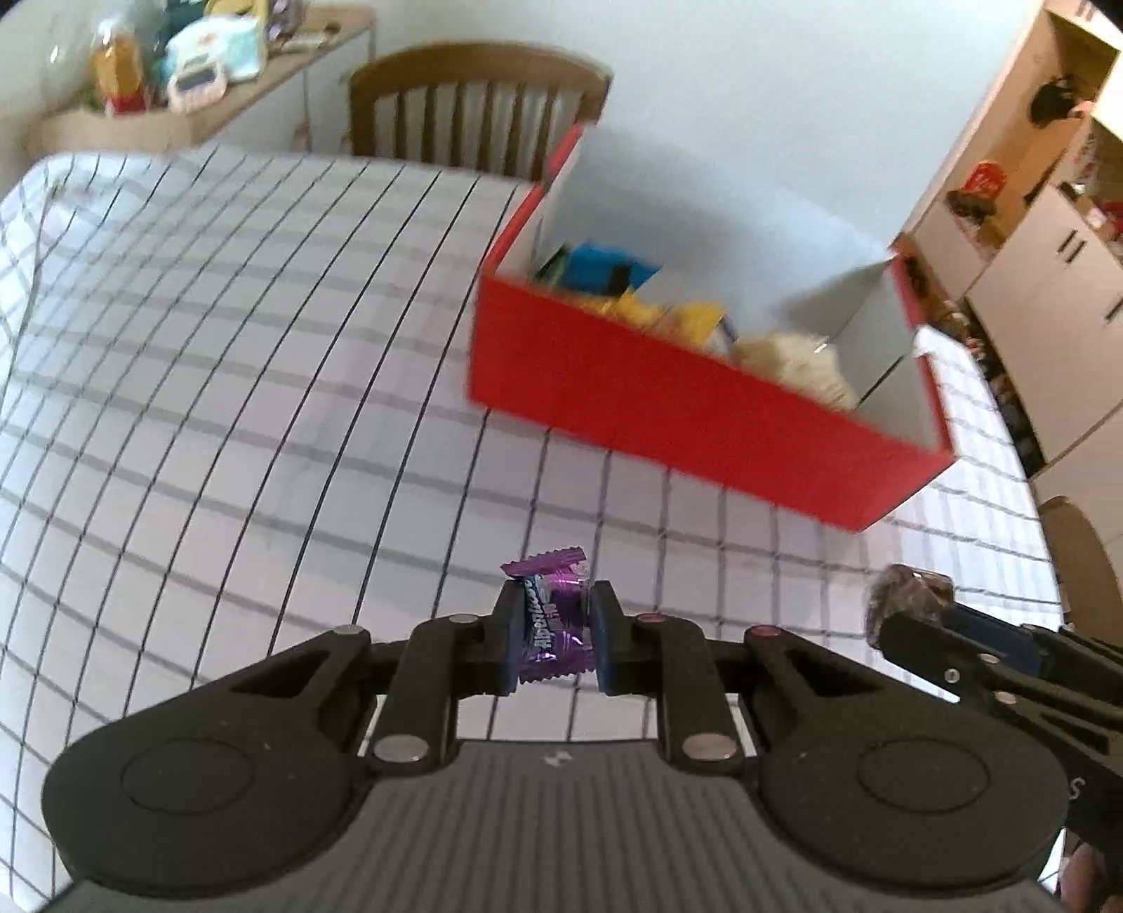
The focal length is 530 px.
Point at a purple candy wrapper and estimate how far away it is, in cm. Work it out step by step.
Pixel: (555, 578)
Opposite edges: (542, 554), (561, 674)
Span in pixels = sqrt((561 - 542)^2 + (674 - 554)^2) = 121 px
Actual span ≈ 3.6 cm
Depth = focal length * actual span / span in pixels = 530 * 3.6 / 121 = 15.8 cm
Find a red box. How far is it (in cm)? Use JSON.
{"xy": [762, 248], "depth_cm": 38.0}
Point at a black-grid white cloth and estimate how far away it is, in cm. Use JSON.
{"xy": [247, 454], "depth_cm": 27.1}
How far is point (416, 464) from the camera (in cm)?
29.0
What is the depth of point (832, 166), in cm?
91.3
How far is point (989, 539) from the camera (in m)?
0.354
